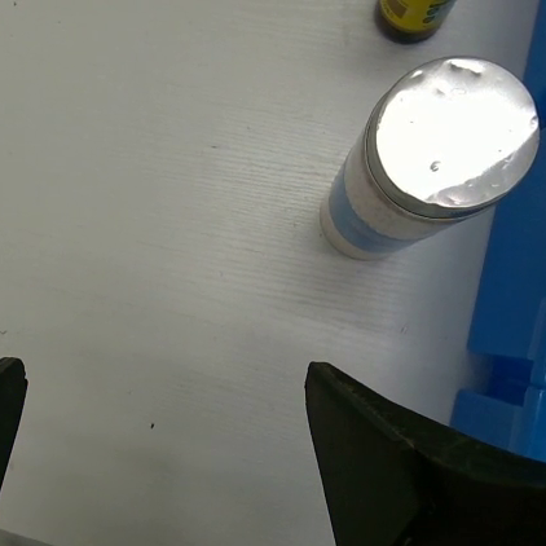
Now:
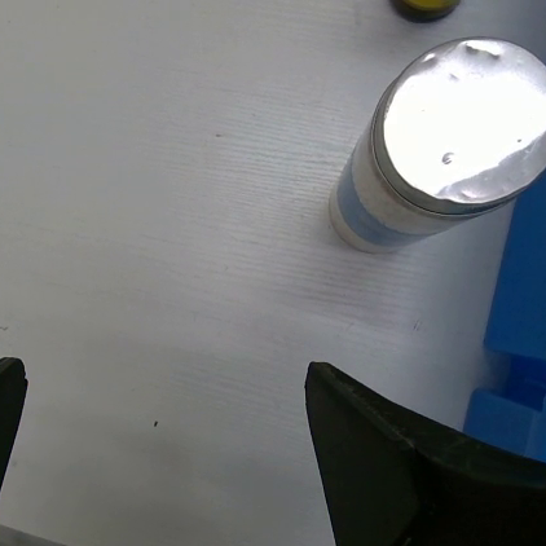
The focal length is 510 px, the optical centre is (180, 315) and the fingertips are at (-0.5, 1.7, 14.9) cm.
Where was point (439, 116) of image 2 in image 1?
[427, 128]
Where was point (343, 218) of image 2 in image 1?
[334, 225]
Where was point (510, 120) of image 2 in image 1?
[490, 133]
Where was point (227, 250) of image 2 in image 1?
[222, 257]
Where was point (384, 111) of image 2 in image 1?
[377, 122]
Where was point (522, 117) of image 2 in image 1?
[500, 129]
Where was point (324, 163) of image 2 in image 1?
[315, 174]
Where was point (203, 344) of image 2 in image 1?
[199, 348]
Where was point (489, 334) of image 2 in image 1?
[472, 337]
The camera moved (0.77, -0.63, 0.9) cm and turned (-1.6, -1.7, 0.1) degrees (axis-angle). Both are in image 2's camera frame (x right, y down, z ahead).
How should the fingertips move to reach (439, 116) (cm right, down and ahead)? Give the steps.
In image 1: (427, 128)
Lens distortion: small
With the camera's turn undone = (427, 128) rotated by (1.6, 1.7, -0.1) degrees = (448, 108)
Disparity in x = 448 - 439 = 9 px, too small to triangulate
Estimated depth ≈ 16.8 cm
Right of the camera ≈ 8.7 cm
Down from the camera ≈ -6.6 cm
Offset = (right, down, depth) - fingertips = (8.7, -6.6, 16.8) - (-0.5, 1.7, 14.9) = (9.2, -8.3, 1.9) cm
Between the fingers? no
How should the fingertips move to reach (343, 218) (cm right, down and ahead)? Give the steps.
In image 1: (334, 225)
Lens distortion: small
With the camera's turn undone = (334, 225) rotated by (1.6, 1.7, -0.1) degrees = (351, 209)
Disparity in y = 209 - 218 = -9 px, too small to triangulate
Estimated depth ≈ 27.8 cm
Right of the camera = (x - centre x) * depth / focal length = (343 - 180) * 27.8 / 510 = 8.9 cm
Down from the camera = (y - centre y) * depth / focal length = (218 - 315) * 27.8 / 510 = -5.3 cm
Offset = (right, down, depth) - fingertips = (8.9, -5.3, 27.8) - (-0.5, 1.7, 14.9) = (9.4, -7.0, 12.9) cm
Between the fingers? no
